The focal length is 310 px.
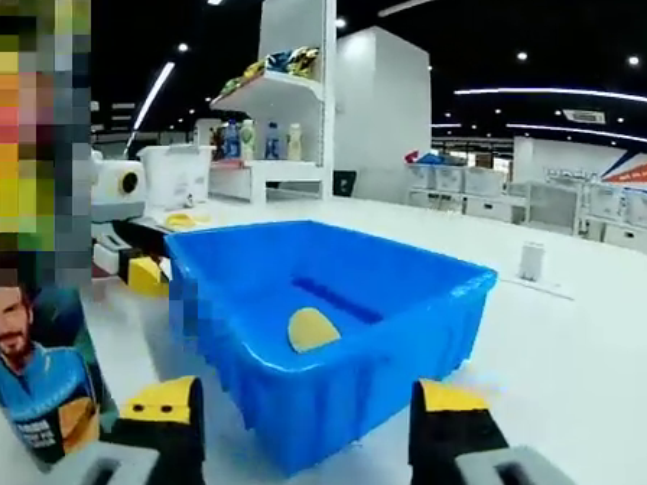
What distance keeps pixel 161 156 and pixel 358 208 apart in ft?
2.519

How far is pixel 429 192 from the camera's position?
8.609 feet

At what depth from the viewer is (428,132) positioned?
3355 mm

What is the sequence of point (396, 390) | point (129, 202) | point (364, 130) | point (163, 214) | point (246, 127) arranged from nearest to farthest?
point (396, 390) < point (129, 202) < point (163, 214) < point (246, 127) < point (364, 130)

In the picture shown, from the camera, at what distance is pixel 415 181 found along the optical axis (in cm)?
274.4

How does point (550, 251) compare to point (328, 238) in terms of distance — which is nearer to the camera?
point (328, 238)

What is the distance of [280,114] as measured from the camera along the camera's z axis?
1417mm

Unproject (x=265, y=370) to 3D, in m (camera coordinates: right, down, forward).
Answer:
(-0.019, 0.042, 0.091)

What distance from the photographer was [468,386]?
0.175m

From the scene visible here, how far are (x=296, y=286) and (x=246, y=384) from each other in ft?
0.720

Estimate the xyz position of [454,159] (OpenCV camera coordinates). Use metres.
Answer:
(1.209, -0.758, 2.547)

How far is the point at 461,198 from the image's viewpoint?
2.411 metres

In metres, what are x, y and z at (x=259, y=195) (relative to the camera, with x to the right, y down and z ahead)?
(-0.245, -0.180, 1.137)

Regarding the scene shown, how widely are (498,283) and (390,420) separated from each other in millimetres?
295

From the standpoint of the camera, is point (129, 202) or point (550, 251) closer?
point (129, 202)

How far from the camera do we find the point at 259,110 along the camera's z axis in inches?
59.56

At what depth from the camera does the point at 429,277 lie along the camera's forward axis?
22.2cm

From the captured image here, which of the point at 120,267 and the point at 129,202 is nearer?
the point at 120,267

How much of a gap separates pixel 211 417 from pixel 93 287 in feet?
0.877

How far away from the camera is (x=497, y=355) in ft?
0.676

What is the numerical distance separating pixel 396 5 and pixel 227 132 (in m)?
2.565

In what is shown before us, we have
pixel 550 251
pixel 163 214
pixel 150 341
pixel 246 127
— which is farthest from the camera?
pixel 246 127

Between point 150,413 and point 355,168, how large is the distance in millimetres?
3022
